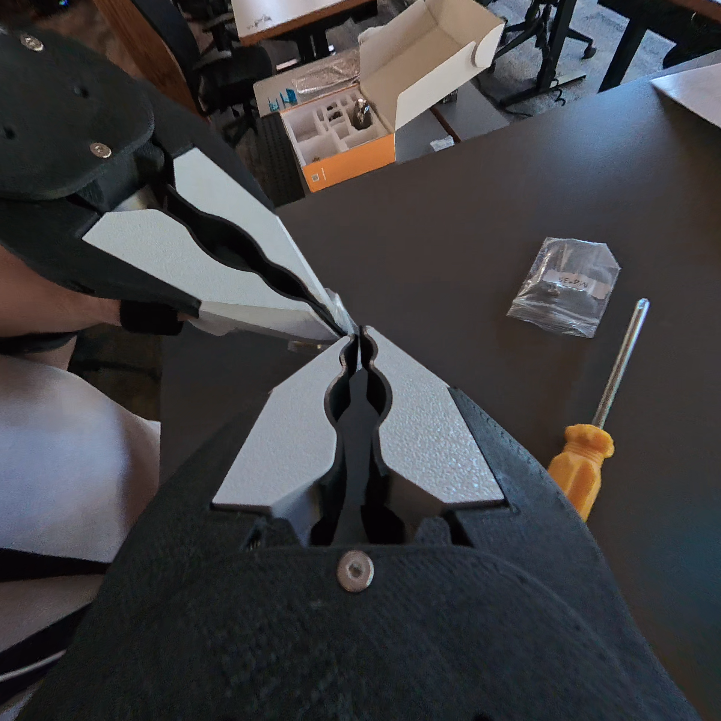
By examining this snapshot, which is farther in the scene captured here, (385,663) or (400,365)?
(400,365)

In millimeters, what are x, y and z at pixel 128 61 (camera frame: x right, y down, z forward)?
(-2673, -3443, 3487)

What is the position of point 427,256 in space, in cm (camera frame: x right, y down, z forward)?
(4.3, -6.6, 19.3)

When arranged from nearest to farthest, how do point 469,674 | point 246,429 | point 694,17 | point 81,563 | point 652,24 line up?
point 469,674 → point 246,429 → point 81,563 → point 694,17 → point 652,24

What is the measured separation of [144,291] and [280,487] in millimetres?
89

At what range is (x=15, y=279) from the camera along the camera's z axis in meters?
0.135

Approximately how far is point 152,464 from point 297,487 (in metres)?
0.183

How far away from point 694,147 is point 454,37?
3.603ft

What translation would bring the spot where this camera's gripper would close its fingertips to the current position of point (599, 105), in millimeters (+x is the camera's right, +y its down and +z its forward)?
(176, -174, 69)

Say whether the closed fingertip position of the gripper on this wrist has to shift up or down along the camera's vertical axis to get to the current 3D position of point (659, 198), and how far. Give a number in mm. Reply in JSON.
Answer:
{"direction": "up", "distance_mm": 83}

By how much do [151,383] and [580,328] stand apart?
6.173ft

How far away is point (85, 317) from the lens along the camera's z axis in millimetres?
152

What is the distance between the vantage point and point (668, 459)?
0.127 m

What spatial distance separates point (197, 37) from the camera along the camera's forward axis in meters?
3.206

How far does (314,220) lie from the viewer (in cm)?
22.6

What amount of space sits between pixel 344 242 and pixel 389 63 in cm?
118.5

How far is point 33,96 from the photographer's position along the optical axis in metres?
0.101

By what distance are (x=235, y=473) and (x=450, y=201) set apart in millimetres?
214

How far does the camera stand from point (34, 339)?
179mm

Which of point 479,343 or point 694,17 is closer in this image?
point 479,343

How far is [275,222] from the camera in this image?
13.8 cm

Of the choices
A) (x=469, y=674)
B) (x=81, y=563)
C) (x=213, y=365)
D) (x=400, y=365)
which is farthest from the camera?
(x=213, y=365)

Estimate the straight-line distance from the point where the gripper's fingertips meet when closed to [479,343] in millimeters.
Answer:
66

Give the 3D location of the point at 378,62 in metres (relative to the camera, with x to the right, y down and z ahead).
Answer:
(0.058, -0.971, 0.987)

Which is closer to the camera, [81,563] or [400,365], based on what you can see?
[400,365]

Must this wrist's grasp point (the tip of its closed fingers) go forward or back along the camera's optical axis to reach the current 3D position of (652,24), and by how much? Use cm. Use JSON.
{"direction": "forward", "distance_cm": 95.7}

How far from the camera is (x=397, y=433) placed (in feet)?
0.266
